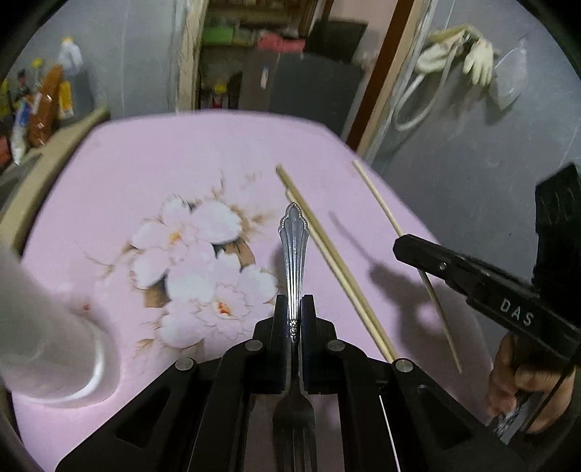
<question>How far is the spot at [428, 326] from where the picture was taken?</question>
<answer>16.4 cm</answer>
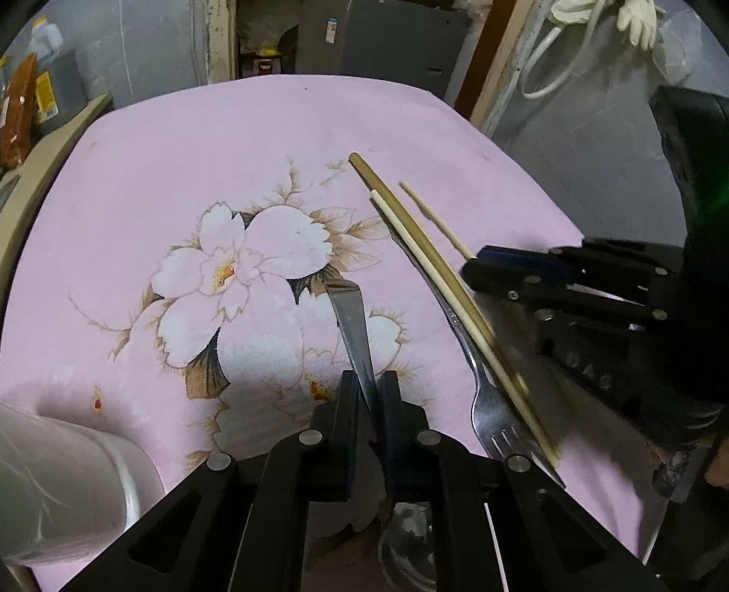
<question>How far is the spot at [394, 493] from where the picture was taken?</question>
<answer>6.3 cm</answer>
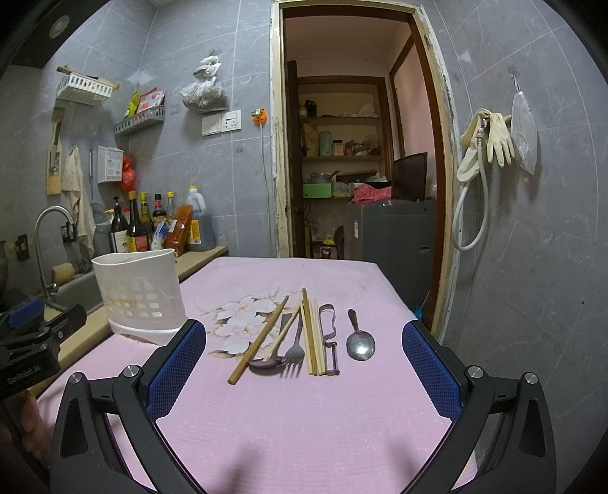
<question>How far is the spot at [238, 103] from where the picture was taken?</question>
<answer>77.4 cm</answer>
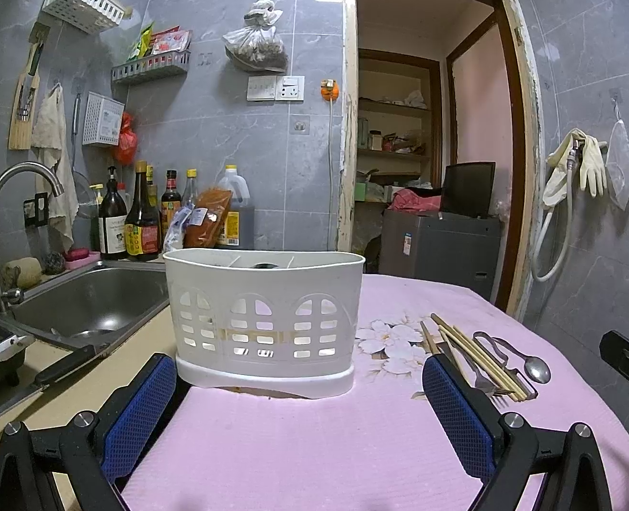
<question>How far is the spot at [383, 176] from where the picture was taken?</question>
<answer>207.9 cm</answer>
